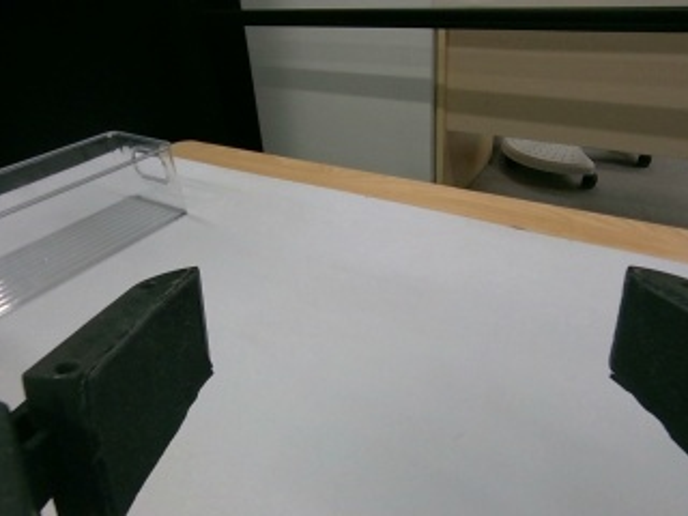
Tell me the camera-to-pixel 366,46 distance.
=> 1.51 metres
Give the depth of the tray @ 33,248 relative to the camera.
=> 0.38 metres
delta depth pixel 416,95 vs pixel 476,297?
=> 1.17 metres
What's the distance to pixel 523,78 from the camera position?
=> 1.33 metres
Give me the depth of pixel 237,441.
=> 0.25 metres
